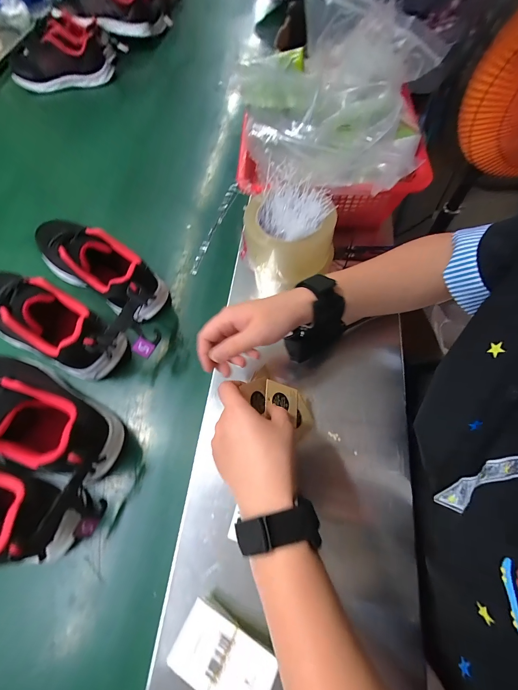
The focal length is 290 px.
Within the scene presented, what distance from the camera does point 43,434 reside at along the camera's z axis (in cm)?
36.3

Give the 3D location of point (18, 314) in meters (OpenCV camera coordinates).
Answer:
(-0.305, -0.038, 0.374)

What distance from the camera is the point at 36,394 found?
327 mm

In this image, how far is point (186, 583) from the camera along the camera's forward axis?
292 mm

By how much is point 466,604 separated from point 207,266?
482 millimetres

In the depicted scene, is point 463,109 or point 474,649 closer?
point 474,649

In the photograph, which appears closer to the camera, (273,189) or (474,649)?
(474,649)

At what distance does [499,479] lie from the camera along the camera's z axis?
0.678 ft

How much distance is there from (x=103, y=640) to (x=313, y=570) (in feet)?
0.91

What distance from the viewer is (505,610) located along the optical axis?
18.8cm

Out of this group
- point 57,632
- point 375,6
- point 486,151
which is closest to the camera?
point 57,632

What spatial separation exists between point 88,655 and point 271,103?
656mm

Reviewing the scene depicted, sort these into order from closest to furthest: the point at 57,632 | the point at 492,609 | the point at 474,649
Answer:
the point at 492,609 < the point at 474,649 < the point at 57,632

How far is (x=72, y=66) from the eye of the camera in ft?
2.30

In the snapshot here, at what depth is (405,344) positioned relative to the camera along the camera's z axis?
709mm

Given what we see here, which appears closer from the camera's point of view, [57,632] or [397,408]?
[57,632]

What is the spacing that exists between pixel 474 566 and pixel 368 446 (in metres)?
0.22

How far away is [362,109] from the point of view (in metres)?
0.36

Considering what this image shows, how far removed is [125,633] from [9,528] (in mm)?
168

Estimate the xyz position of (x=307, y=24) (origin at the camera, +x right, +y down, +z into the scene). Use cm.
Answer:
(7.2, -47.5, 43.6)

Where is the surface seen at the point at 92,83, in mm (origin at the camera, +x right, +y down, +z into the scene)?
(-410, -646, 726)

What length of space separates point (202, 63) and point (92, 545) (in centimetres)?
128.3

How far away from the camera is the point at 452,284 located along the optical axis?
309 mm
